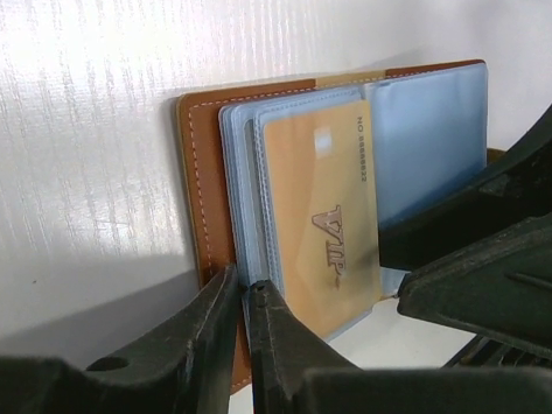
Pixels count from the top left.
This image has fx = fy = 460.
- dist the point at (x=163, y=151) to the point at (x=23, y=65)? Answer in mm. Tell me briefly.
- The estimated distance from the point at (x=23, y=65) to the point at (x=163, y=151) is 42 millimetres.
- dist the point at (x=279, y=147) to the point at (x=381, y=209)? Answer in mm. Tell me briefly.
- The estimated distance from the point at (x=381, y=209) to the point at (x=279, y=147) is 63 millimetres.
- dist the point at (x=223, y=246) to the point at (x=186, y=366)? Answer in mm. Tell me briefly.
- The estimated distance from the point at (x=186, y=366) to the point at (x=223, y=246) is 70 millimetres.
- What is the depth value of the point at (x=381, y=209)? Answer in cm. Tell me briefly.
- In this image, the depth of the point at (x=381, y=209) is roughly 19.1 centimetres.
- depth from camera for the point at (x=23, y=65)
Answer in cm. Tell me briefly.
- The point at (x=23, y=65) has a depth from the camera of 10.7 centimetres.
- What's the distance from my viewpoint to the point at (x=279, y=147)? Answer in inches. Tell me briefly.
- From the lens, the point at (x=279, y=147) is about 5.8 inches away.
